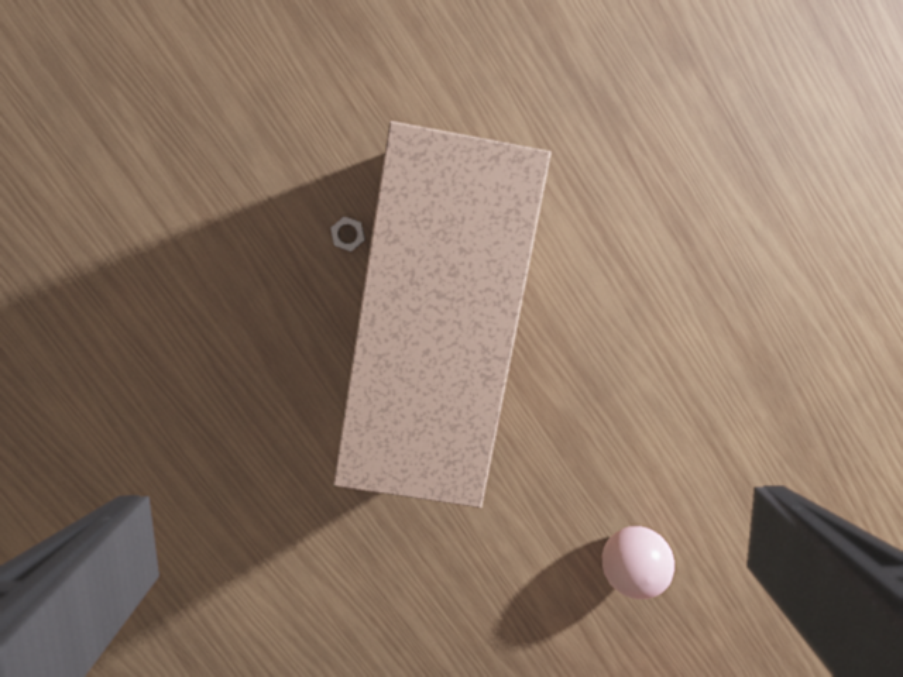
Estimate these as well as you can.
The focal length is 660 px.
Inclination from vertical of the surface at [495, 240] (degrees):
90
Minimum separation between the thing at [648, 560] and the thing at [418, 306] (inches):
3.9
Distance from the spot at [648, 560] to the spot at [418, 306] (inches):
7.9
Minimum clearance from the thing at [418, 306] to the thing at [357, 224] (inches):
0.4
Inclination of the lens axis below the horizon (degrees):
80
